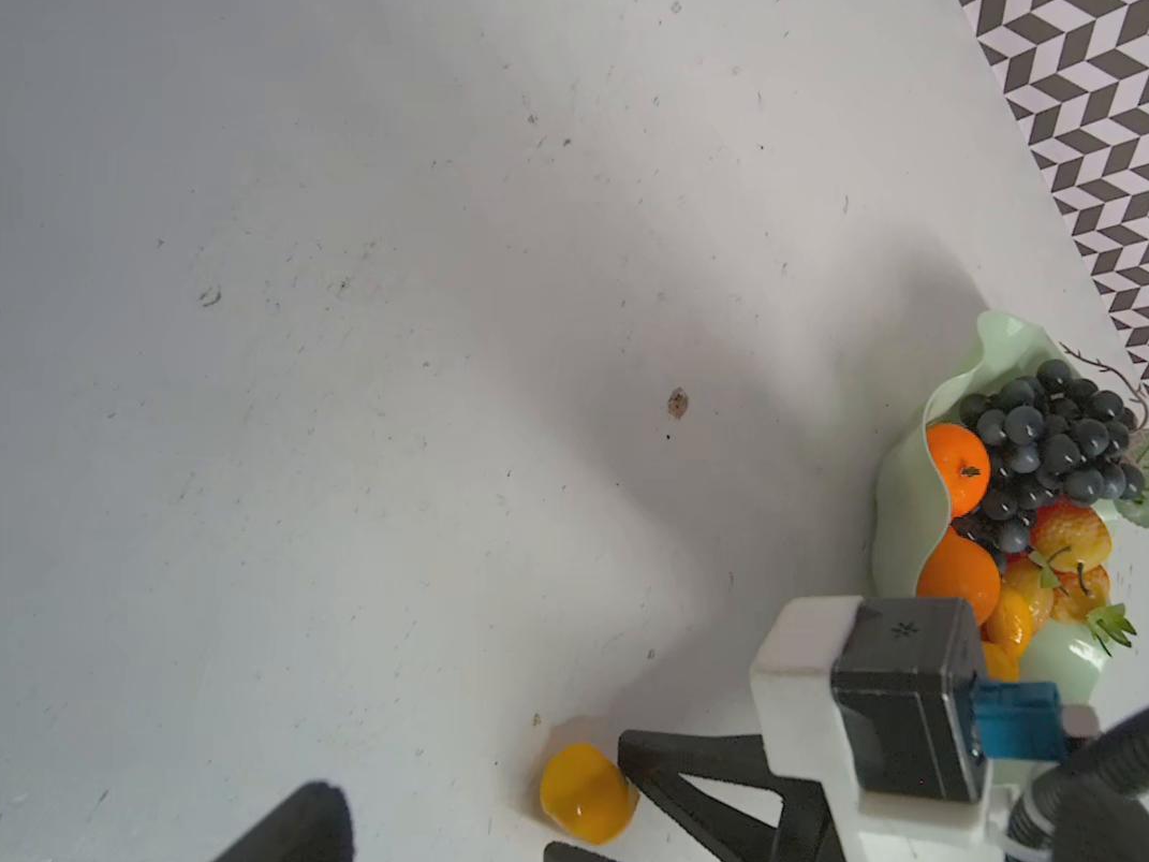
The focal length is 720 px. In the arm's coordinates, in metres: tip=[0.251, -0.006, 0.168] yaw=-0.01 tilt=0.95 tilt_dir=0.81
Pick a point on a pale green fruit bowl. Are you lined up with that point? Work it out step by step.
Pale green fruit bowl: at (911, 472)
Going straight down, the gripper lands at: (300, 647)
Error right in the picture: about 0.244 m
Error up in the picture: about 0.053 m
Picture right, in the arm's axes = (cos(yaw), sin(yaw)) = (cos(-0.01), sin(-0.01)) = (1.000, -0.010)
Picture up, in the arm's axes = (-sin(yaw), cos(yaw)) = (0.010, 1.000)
Move = error right * picture right + error up * picture up = 0.244 * (1.000, -0.010) + 0.053 * (0.010, 1.000) = (0.245, 0.051) m
New position = tip + move = (0.251, -0.006) + (0.245, 0.051) = (0.496, 0.045) m
Distance to move = sqrt(0.245^2 + 0.051^2) = 0.250 m
Lined up (within 0.02 m)? 0.250 >= 0.02, so no
